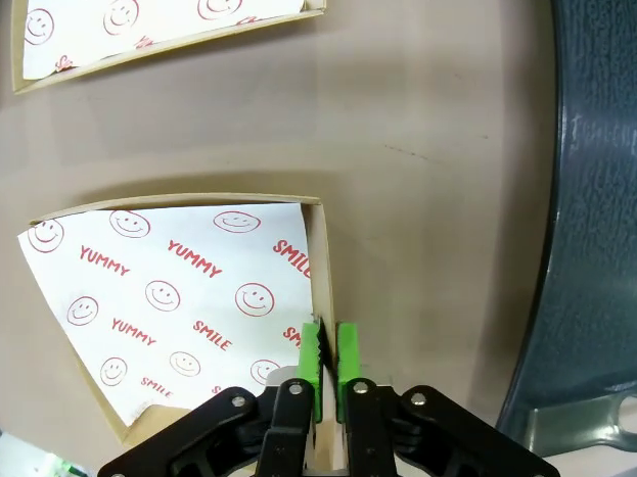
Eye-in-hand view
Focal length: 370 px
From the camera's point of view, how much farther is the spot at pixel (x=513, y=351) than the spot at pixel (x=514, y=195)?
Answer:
2.7 cm.
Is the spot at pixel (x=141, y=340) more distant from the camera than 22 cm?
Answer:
No.
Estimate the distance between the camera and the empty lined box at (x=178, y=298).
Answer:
15.9 cm.
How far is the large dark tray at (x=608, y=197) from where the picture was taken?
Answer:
12.5 cm.
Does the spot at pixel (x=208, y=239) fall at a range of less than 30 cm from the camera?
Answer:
Yes.
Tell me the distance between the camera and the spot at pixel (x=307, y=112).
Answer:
13.5 cm.
